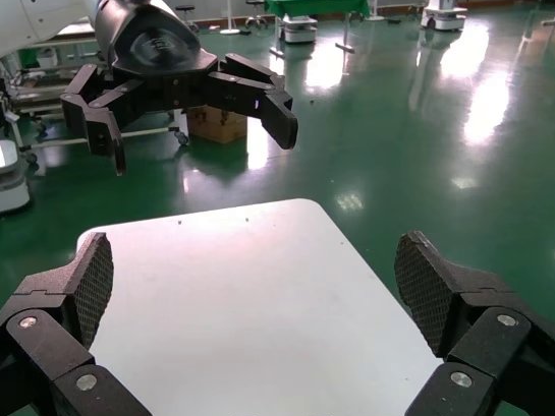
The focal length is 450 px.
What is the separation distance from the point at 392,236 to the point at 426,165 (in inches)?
32.02

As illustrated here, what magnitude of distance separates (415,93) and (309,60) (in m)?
1.305

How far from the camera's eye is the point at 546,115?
3.524 meters

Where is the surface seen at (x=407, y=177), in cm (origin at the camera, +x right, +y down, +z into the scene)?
(74.2, -17.4, 268.6)

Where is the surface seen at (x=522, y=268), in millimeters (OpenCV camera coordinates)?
(1047, 262, 2038)

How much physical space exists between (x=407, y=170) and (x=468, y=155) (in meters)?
0.463

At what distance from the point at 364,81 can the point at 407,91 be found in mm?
398

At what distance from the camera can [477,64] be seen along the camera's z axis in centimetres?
463.4

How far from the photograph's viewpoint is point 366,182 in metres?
2.628

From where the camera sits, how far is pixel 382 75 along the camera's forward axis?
14.075 feet

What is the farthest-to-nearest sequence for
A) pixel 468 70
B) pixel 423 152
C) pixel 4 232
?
pixel 468 70
pixel 423 152
pixel 4 232

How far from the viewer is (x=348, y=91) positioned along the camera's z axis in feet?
12.881

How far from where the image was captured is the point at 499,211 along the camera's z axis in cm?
240.8

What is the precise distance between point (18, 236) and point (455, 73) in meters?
3.972

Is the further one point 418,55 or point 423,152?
point 418,55

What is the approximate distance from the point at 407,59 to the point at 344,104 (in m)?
1.514

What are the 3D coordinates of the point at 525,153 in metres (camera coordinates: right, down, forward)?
(1.543, -0.341, 2.992)

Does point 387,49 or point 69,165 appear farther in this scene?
point 387,49

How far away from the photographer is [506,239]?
2.207 meters

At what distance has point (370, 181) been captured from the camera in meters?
2.629

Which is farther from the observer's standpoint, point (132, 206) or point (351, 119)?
point (351, 119)

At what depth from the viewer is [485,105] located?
12.137ft

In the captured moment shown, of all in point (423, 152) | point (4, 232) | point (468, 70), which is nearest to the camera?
point (4, 232)
